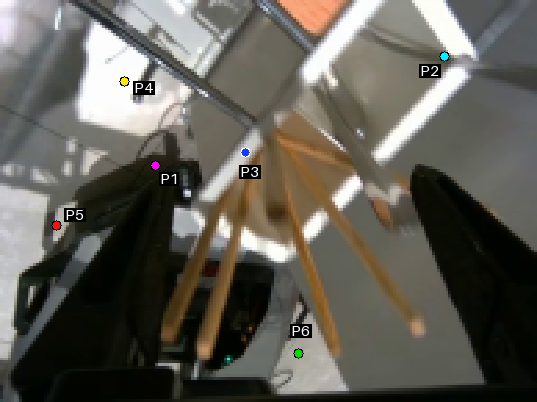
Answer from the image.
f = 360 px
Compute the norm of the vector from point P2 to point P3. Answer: 11.8cm
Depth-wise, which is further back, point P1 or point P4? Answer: point P1
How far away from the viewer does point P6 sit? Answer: 130.7cm
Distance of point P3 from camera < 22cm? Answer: yes
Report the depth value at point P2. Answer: 19.3cm
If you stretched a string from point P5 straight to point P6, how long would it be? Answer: 90.8cm
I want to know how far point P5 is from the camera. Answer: 83.6cm
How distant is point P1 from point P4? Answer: 19.2cm
